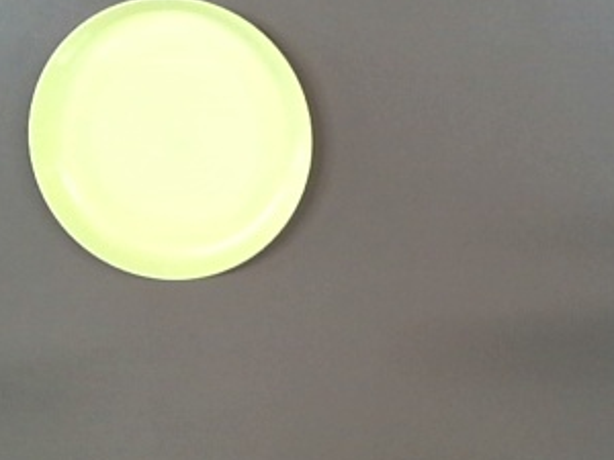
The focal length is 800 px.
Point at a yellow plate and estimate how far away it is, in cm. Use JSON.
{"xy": [170, 138], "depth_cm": 52.5}
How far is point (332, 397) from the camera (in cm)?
56.3
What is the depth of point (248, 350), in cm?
55.7
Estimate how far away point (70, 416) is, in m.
0.569
